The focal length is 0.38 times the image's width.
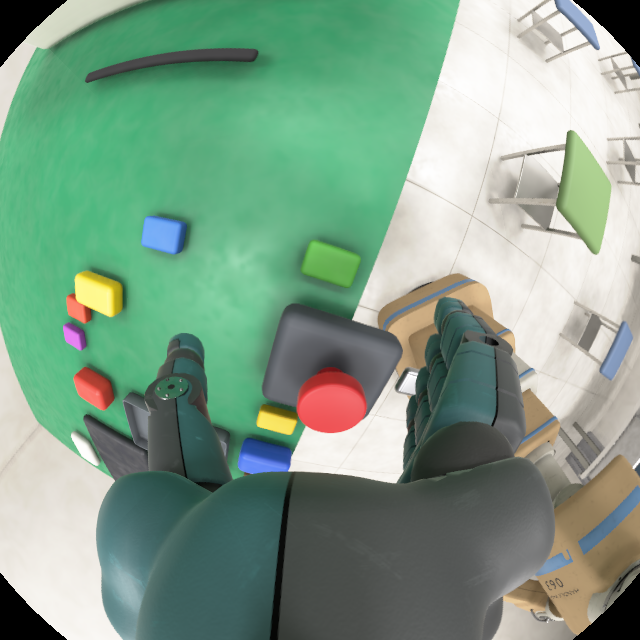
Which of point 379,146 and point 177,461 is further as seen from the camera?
point 379,146

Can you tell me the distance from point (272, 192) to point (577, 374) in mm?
2771

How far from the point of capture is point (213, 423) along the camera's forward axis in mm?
382

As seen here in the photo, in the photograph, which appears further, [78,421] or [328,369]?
[78,421]

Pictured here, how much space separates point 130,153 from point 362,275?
1.191ft

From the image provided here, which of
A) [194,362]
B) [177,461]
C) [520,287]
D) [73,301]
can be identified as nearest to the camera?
[177,461]

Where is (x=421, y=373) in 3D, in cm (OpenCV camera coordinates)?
(7.7, 4.0, 17.2)

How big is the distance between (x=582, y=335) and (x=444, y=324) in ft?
6.157

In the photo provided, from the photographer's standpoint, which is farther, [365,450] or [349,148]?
[365,450]

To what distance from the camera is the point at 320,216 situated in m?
0.257

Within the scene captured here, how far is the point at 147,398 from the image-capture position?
0.094m

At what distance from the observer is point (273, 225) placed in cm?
26.0

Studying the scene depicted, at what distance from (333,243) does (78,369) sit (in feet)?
1.946

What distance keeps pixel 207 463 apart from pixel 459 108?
4.586 feet

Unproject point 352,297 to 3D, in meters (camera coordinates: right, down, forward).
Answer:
(0.039, -0.027, 0.294)

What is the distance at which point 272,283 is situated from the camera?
0.287 meters

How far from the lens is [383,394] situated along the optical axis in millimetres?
1296

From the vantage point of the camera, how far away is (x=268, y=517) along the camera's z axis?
2.2cm

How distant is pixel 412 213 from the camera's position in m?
0.929

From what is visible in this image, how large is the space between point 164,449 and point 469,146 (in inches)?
52.67

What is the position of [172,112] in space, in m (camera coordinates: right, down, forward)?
(-0.189, -0.266, 0.193)

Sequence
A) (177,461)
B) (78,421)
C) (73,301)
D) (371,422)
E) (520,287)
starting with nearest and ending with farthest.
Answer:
1. (177,461)
2. (73,301)
3. (78,421)
4. (520,287)
5. (371,422)

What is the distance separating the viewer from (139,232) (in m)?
0.255
